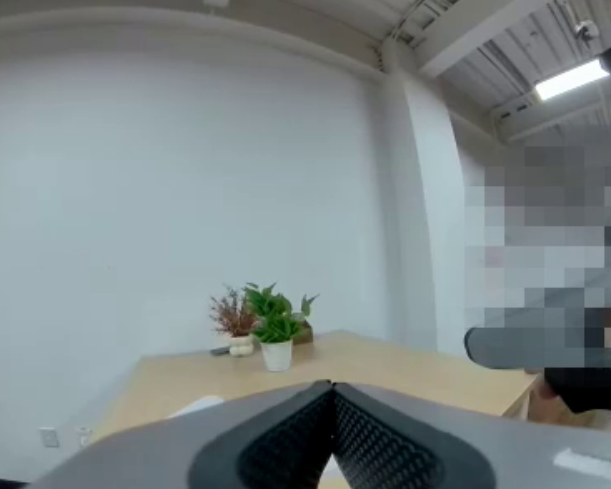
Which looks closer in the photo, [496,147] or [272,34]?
[272,34]

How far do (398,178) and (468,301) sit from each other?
1.020m

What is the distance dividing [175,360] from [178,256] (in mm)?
452

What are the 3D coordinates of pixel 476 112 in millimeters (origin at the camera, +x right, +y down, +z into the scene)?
(2053, -1662, 2492)

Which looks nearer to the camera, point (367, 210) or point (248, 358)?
point (248, 358)

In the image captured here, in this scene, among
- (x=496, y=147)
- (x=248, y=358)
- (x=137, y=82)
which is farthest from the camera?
(x=496, y=147)

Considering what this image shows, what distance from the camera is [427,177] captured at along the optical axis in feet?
5.089

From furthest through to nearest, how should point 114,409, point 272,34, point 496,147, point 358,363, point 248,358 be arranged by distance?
point 496,147, point 272,34, point 248,358, point 358,363, point 114,409

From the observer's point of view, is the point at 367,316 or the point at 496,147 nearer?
the point at 367,316

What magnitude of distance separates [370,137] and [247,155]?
3.076ft

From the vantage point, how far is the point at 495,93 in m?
2.334

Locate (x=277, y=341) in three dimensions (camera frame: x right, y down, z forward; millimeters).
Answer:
(-94, 312, 769)

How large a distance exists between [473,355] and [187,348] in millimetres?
1186

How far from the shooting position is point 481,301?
1.616 m

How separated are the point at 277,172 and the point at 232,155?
0.255 metres

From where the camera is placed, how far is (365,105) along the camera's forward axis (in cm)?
176.5

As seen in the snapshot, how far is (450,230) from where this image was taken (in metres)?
1.561

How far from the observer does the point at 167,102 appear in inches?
45.67

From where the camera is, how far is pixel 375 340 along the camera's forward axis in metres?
1.038

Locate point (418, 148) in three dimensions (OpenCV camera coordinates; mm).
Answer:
(766, -670, 1574)

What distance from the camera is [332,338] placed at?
1.167 metres

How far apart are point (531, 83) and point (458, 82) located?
95.4cm

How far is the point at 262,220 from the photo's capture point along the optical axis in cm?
129.2
